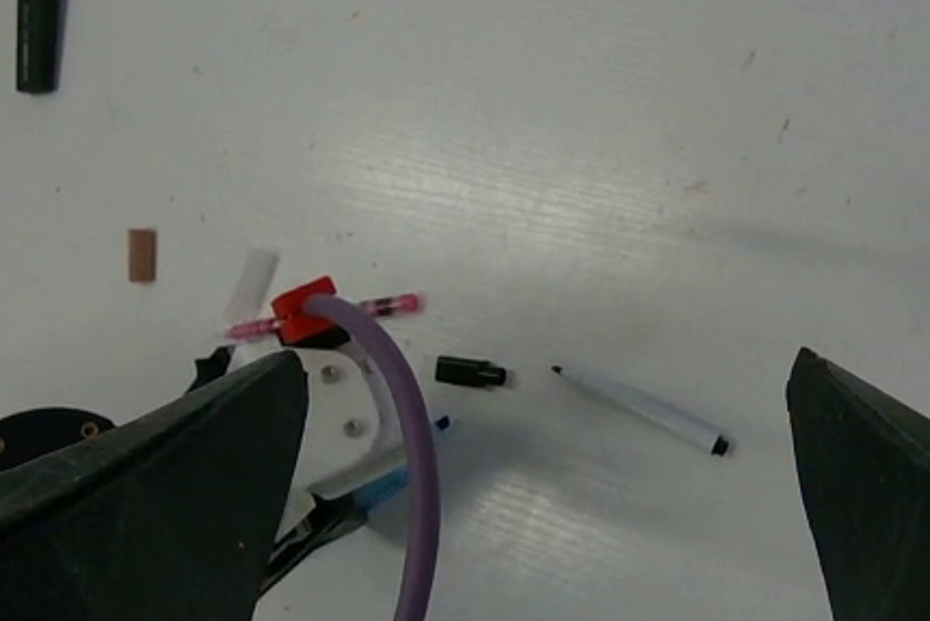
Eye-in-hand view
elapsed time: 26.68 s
How much lateral travel brings the tool tip in line with the slim white pen seen at <641, 407>? Report lengths in centimeters. No need to be exact.
Answer: right: 4cm
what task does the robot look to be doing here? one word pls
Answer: Grasping
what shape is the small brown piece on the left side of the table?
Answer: It's a small rectangle.
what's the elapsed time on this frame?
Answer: The elapsed time is 26.68 s.
How far forward of the tool tip is the slim white pen seen at <641, 407>, along the tool axis? Report lengths in centimeters. No need to be exact.
Answer: 12cm
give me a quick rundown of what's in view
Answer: Two dark gripper fingers reach in over a white, slightly scuffed tabletop with pens, caps and small bits scattered on it. On the left there's a white and black mechanism with a red part over a pink pen-like item, and a purple tube curves down from it. A white pen with a black tip lies between the fingers.
